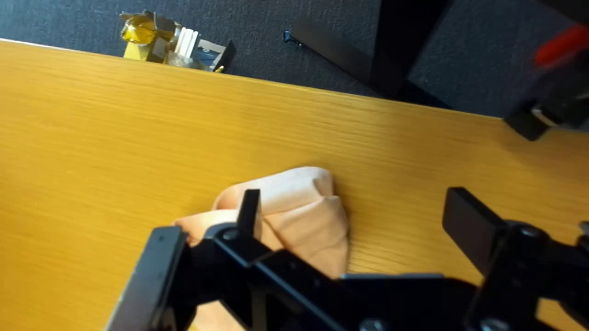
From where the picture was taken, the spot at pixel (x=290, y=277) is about 8.7 cm away.
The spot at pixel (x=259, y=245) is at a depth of 10.9 cm.
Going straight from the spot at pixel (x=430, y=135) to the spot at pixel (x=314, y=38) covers 80.3 cm.
